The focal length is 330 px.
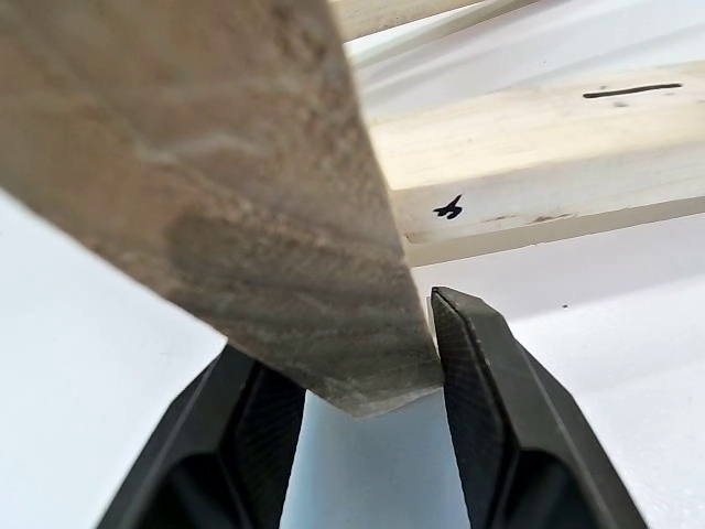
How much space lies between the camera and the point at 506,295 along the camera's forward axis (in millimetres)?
108

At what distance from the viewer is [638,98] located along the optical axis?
0.093m

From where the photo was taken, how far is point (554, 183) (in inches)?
3.50

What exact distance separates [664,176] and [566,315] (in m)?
0.045

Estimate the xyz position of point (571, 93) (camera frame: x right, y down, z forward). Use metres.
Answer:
(0.061, -0.056, 0.099)

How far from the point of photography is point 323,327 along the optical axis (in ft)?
0.200

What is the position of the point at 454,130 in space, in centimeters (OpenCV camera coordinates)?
(2.6, -4.4, 9.7)

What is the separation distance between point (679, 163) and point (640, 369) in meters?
0.056

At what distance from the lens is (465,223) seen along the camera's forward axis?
0.315 ft

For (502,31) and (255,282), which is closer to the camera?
(255,282)

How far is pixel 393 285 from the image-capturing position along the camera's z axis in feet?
0.192

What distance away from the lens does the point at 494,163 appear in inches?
3.41

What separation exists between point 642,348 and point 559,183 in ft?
0.168

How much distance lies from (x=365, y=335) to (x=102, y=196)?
0.148 feet

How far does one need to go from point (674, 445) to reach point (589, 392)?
2.0 cm

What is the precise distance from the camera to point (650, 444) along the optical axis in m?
0.079

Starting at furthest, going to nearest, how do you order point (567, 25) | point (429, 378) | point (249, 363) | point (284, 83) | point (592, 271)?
point (567, 25) → point (592, 271) → point (429, 378) → point (249, 363) → point (284, 83)

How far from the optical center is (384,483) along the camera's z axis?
0.081 metres

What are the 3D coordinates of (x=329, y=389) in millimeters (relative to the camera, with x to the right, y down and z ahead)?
(-7, 24, 73)

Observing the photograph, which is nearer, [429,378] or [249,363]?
[249,363]

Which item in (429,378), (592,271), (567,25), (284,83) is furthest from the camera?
(567,25)

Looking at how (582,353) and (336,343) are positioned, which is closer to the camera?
(336,343)

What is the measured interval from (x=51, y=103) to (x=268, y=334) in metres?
0.041
